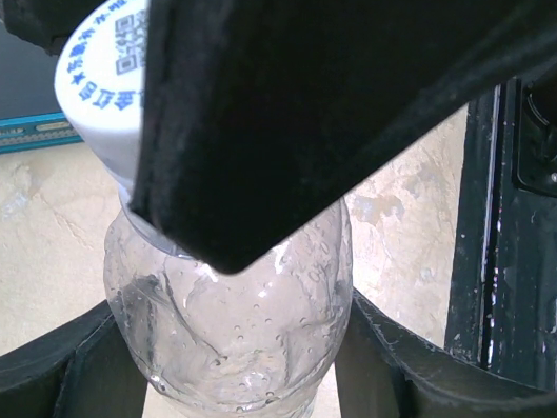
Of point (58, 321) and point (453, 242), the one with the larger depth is point (453, 242).
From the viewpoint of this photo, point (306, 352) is 9.4 centimetres away.
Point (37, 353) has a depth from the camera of 8.5 centimetres.
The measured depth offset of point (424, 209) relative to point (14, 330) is 10.1 centimetres.
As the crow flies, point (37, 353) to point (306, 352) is 5.3 centimetres.
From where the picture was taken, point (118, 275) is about 9.0 centimetres away.
